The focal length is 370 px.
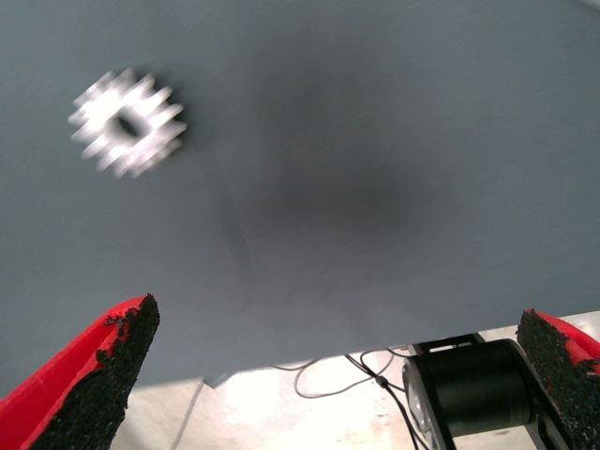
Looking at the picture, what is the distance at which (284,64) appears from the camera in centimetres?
16.7

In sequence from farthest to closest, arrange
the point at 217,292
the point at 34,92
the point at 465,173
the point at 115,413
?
the point at 217,292, the point at 465,173, the point at 34,92, the point at 115,413

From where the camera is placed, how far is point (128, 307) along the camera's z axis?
84 millimetres

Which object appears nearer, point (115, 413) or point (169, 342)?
point (115, 413)

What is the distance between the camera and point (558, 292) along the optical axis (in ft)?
0.825

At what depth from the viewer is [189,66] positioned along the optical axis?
164 mm

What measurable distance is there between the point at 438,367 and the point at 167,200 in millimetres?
489

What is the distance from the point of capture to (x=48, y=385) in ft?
0.210

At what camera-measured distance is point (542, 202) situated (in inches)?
8.44

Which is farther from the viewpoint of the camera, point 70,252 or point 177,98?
point 70,252

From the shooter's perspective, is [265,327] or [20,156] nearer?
[20,156]

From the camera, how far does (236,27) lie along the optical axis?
15.8 cm

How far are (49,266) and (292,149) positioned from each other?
0.526 feet

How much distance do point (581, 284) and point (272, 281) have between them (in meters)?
0.213

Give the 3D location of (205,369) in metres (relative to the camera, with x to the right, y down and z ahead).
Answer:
(-0.073, 0.103, 0.264)

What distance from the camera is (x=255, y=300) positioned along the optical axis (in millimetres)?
237

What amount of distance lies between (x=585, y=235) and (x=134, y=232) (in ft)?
0.904

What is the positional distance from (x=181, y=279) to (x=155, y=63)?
4.86 inches

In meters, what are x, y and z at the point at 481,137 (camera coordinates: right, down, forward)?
(0.092, -0.048, 0.191)

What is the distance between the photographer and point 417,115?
18.3 centimetres

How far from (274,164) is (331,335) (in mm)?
131

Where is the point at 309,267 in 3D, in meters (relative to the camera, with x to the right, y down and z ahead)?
(0.002, 0.024, 0.228)

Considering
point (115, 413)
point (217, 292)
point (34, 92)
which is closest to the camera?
point (115, 413)
